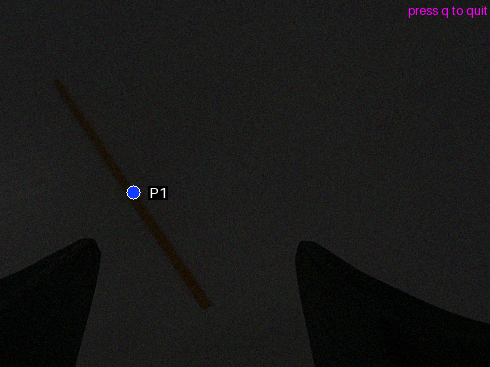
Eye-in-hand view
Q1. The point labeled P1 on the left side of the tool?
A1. Yes.

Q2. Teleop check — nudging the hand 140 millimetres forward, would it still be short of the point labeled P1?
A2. No.

